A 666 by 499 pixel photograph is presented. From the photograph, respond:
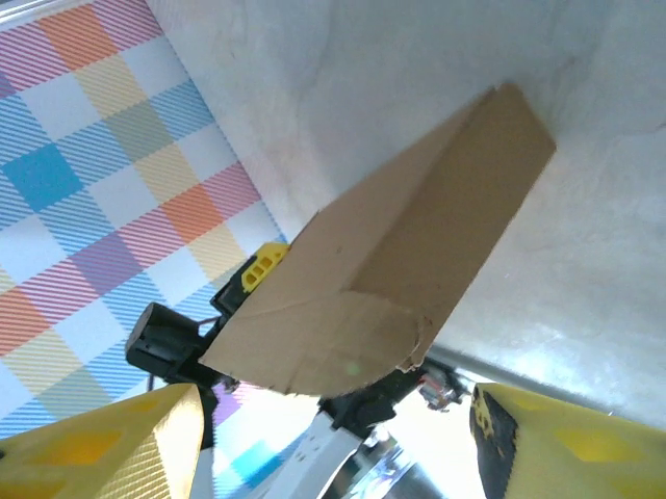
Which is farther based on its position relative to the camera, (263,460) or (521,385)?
(263,460)

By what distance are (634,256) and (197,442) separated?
10.60 inches

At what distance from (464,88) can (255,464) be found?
84.5 centimetres

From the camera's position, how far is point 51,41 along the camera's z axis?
675mm

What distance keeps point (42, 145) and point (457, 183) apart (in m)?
0.735

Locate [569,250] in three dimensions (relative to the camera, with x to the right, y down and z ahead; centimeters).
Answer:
(16.8, -0.1, 28.3)

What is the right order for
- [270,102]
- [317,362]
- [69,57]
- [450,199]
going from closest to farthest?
[317,362] < [450,199] < [270,102] < [69,57]

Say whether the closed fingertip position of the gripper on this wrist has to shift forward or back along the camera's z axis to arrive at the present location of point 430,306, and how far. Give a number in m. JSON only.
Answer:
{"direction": "forward", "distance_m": 0.089}

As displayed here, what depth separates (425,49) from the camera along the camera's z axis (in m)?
0.284

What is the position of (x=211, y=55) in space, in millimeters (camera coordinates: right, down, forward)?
(-169, -284, 590)

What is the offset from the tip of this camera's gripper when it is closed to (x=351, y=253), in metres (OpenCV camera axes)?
(0.010, -0.034, 0.111)

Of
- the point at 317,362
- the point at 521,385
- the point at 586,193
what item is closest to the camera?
the point at 317,362

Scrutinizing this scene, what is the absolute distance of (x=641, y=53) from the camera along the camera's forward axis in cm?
18.8

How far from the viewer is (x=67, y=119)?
0.691 metres

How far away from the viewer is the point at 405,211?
0.614 ft

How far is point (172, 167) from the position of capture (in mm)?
768

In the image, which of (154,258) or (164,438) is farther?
(154,258)

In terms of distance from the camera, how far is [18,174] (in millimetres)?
665

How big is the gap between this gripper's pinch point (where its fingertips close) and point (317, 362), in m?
0.060

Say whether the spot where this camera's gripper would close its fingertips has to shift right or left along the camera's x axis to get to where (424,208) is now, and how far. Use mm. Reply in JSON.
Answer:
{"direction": "right", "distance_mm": 43}

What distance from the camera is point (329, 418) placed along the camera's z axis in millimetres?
580

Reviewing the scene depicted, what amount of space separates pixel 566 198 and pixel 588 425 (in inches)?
9.01

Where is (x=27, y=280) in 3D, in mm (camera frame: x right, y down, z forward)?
(-504, 49, 679)

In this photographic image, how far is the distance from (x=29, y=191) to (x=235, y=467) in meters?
0.647

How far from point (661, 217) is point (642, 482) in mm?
220

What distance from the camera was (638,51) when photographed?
7.44 inches

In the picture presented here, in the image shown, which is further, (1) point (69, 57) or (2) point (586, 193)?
(1) point (69, 57)
